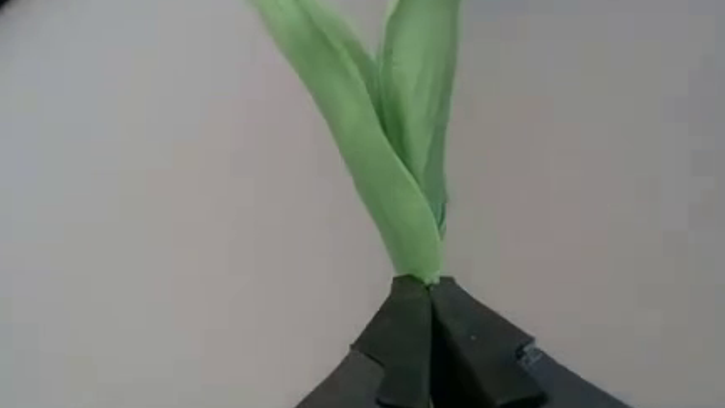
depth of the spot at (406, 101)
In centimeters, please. 11.6 centimeters
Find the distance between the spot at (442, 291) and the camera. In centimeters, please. 9.5 centimeters
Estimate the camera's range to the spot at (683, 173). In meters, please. 0.244 meters
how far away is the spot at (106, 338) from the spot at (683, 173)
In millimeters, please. 271 millimeters
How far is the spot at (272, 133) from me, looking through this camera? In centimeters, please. 27.3 centimeters
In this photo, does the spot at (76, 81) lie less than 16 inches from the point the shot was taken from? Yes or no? yes
